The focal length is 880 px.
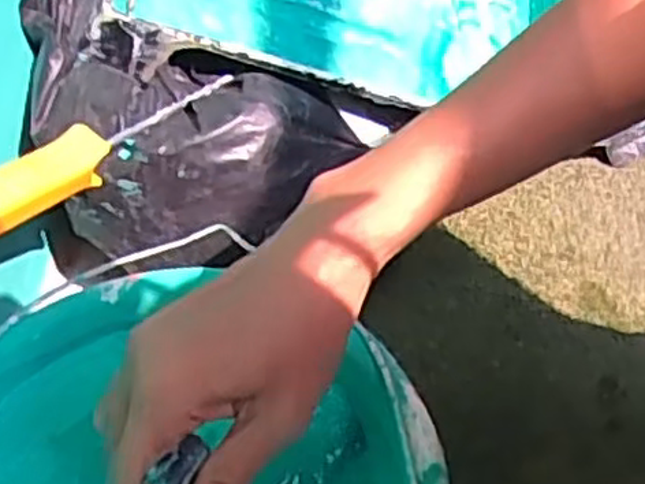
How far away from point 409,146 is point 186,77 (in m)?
0.267

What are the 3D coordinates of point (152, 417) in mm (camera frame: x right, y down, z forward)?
(-59, 61, 325)

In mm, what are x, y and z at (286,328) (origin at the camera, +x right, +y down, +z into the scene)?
(-13, 31, 331)

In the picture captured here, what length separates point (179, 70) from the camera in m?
0.569

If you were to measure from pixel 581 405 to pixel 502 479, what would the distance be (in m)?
0.078

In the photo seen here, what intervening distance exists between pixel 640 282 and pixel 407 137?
0.349 meters

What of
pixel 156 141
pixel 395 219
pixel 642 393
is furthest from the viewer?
pixel 642 393

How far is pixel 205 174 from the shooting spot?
0.516 m

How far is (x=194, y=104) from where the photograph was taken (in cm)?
54.5

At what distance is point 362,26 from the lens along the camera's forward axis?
630mm

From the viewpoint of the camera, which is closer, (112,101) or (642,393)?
(112,101)

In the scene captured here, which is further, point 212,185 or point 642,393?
point 642,393

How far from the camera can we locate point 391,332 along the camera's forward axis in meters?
0.585

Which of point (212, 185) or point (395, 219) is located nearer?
point (395, 219)

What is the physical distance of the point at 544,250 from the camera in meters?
0.641

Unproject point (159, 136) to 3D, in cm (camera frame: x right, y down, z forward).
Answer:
(-9.3, -6.2, 51.6)

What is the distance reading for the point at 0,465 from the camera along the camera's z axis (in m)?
0.426

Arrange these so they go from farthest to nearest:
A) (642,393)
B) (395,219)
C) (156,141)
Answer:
1. (642,393)
2. (156,141)
3. (395,219)

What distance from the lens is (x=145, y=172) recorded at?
0.512 meters

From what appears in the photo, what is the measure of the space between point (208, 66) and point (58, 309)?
0.632 ft

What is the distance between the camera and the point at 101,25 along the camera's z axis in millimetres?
535

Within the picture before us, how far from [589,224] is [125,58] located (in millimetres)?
355

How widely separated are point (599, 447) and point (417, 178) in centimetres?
29.9
